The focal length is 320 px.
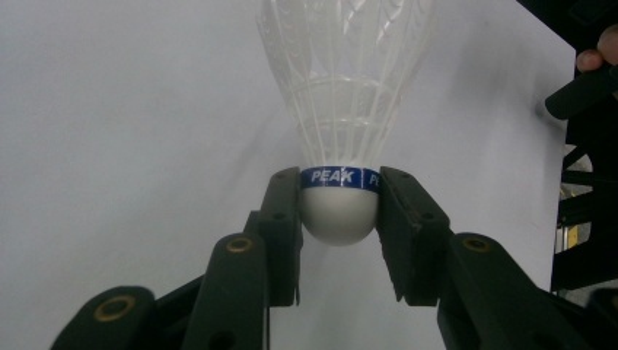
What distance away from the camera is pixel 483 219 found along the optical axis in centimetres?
20.2

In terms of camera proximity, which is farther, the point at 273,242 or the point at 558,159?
the point at 558,159

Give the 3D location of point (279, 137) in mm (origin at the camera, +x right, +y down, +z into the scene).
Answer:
(-16, -20, 171)

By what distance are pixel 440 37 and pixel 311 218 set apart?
24.4 cm

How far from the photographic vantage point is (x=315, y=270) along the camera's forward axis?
149mm

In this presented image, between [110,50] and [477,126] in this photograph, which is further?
[477,126]

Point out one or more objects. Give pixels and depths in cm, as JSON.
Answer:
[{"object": "white shuttlecock", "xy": [343, 110], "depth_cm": 9.0}]

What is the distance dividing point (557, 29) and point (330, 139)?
417 mm

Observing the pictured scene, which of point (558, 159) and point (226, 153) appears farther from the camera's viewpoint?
point (558, 159)

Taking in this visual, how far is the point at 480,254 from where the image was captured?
0.066 metres

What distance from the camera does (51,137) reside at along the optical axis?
131 millimetres

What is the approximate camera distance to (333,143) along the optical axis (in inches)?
3.60

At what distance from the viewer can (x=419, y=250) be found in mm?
73

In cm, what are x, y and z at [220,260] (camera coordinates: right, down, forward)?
(-1.8, 1.8, 6.4)

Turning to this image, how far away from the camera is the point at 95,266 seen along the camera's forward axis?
0.388ft

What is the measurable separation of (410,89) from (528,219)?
0.122m

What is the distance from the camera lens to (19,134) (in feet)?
0.415

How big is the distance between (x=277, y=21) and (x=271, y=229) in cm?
6.0
